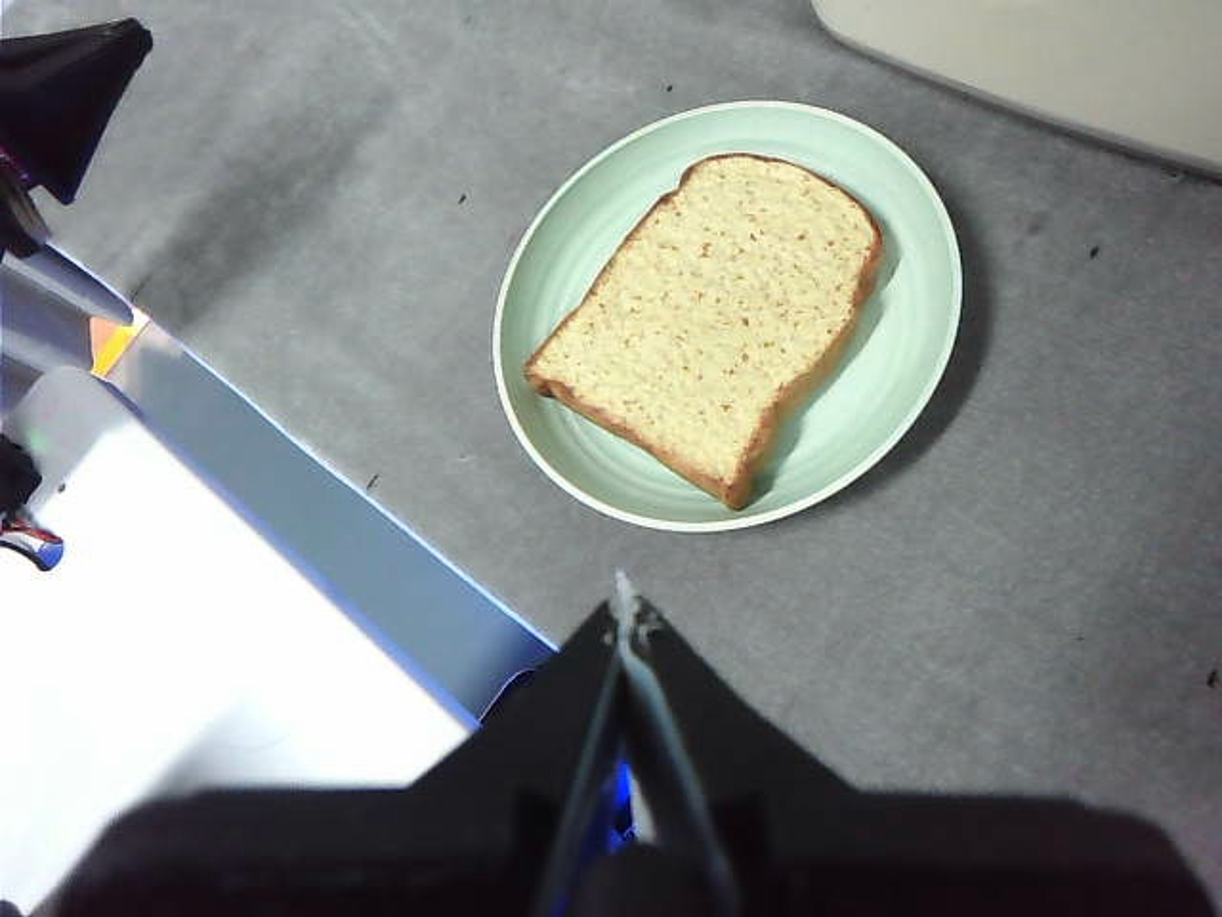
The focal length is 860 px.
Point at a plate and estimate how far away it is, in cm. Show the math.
Location: (867, 405)
Endpoints: (511, 425), (943, 208)
Apparent span = √((943 - 511)² + (425 - 208)²) = 483 px
True span ≈ 19.4 cm
Distance from the camera = focal length × true span / apparent span = 860 × 19.4 / 483 = 34.5 cm
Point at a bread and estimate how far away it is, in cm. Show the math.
Location: (715, 319)
Endpoints: (632, 440), (804, 169)
Apparent span = √((804 - 632)² + (440 - 169)²) = 321 px
True span ≈ 13.9 cm
Distance from the camera = focal length × true span / apparent span = 860 × 13.9 / 321 = 37.2 cm
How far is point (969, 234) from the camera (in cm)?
35.9
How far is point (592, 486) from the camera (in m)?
0.35
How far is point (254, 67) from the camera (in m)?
0.54
